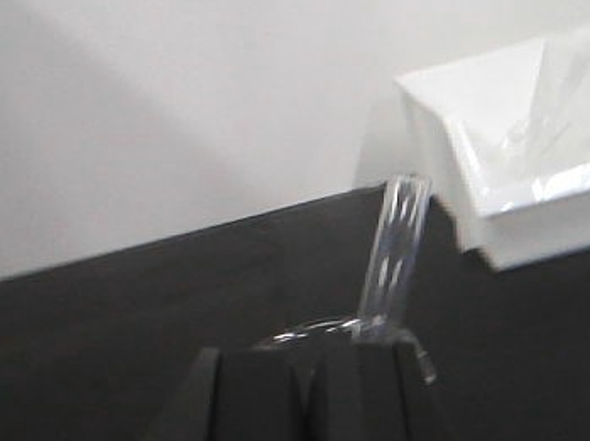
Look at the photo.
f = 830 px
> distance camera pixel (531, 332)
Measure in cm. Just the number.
52.1
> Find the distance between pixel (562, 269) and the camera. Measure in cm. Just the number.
58.5
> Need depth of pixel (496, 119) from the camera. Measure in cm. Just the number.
77.2
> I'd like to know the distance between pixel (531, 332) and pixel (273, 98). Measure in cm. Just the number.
38.6
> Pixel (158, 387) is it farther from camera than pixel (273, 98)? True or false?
False.
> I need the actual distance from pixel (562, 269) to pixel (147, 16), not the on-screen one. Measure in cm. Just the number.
43.8
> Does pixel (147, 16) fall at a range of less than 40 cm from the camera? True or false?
False.
